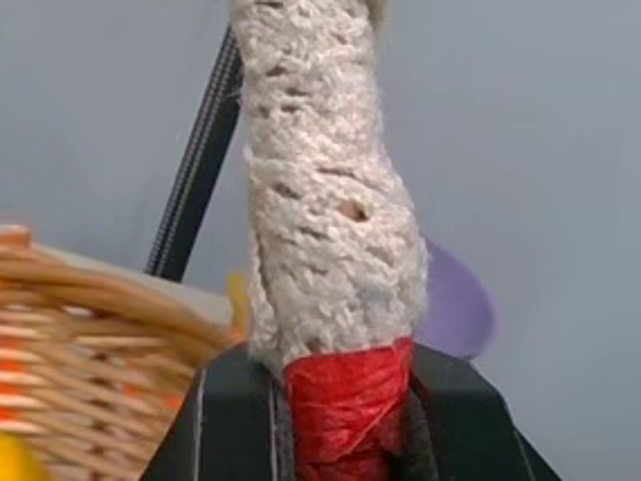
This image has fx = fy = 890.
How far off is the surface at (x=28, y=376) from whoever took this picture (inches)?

Looks like 9.7 in.

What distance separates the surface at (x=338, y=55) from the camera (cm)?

Close to 8.5 cm.

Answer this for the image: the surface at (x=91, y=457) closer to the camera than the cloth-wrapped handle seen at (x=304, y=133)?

no

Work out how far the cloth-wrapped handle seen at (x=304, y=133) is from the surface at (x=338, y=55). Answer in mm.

Roughly 8 mm in a straight line.

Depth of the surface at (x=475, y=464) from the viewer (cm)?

That's 7.1 cm.

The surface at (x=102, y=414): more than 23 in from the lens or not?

no

